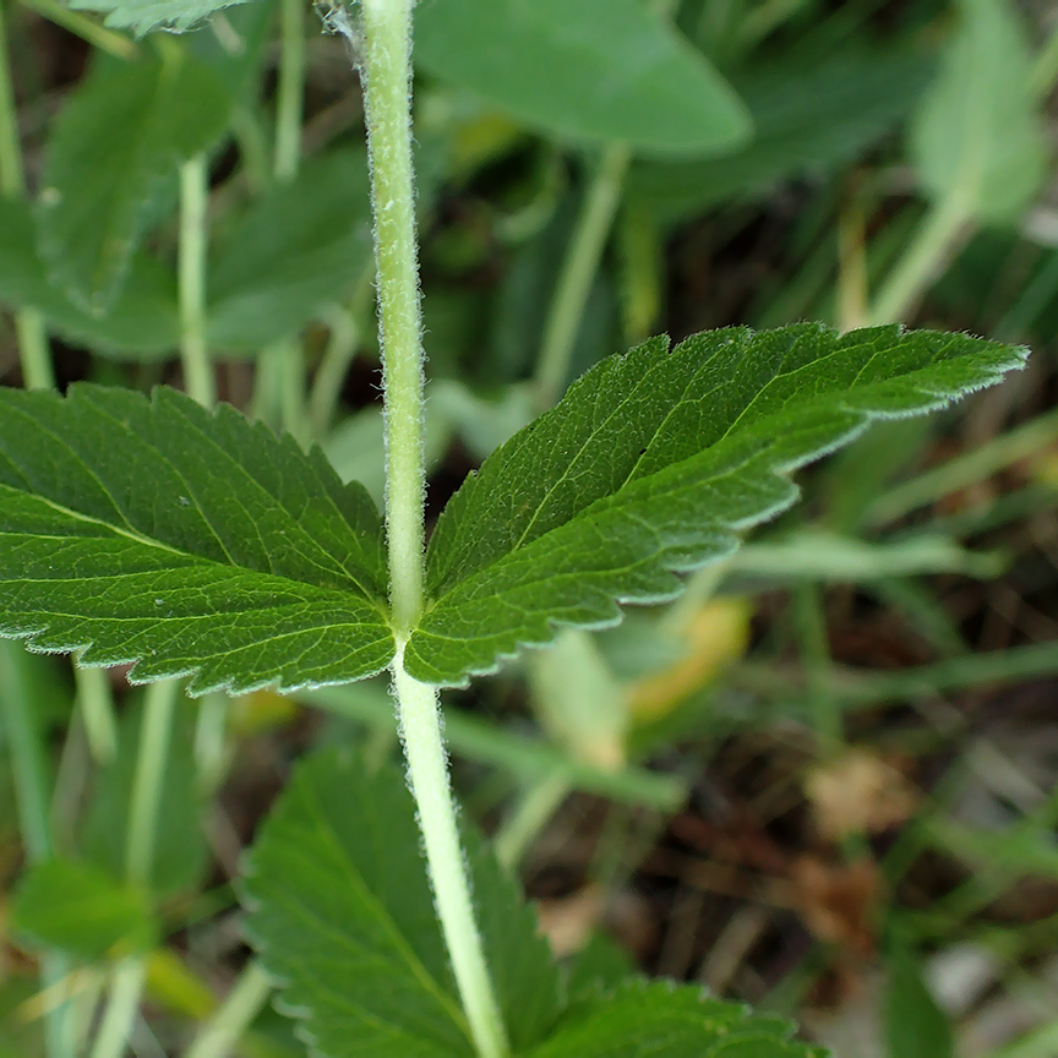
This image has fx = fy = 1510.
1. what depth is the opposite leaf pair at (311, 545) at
The camera is 4.4 in from the opposite leaf pair at (311, 545).
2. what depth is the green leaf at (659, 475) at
The camera is 3.9 in from the green leaf at (659, 475).
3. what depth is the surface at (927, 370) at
The camera is 3.7 in from the surface at (927, 370).
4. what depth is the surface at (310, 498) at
The camera is 4.4 in from the surface at (310, 498).
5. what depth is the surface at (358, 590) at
The camera is 4.4 in from the surface at (358, 590).
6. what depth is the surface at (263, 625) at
The camera is 4.1 in from the surface at (263, 625).
